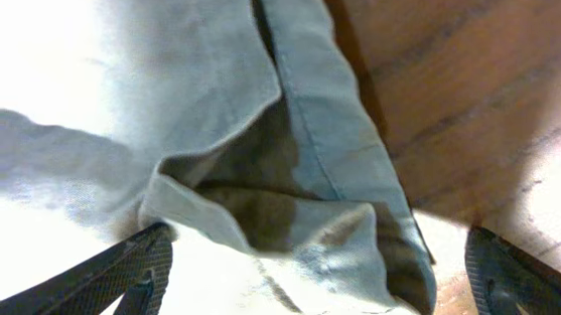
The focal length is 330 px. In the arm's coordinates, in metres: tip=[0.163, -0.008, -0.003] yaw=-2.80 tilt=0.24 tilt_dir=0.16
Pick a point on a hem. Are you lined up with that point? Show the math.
Hem: at (332, 144)
Where the gripper would land: (318, 252)
Offset right in the image: about 0.002 m
Offset up in the image: about 0.033 m
Image right, in the arm's axes = (cos(yaw), sin(yaw)) = (cos(-2.80), sin(-2.80)) = (-0.942, -0.335)
Image up, in the arm's axes = (-sin(yaw), cos(yaw)) = (0.335, -0.942)
Move = offset right * image right + offset up * image up = 0.002 * (-0.942, -0.335) + 0.033 * (0.335, -0.942) = (0.009, -0.032) m
New position = tip + move = (0.163, -0.008) + (0.009, -0.032) = (0.172, -0.040) m
Length of the move = sqrt(0.009^2 + (-0.032)^2) = 0.033 m
Lined up (within 0.02 m)? 0.033 >= 0.02, so no
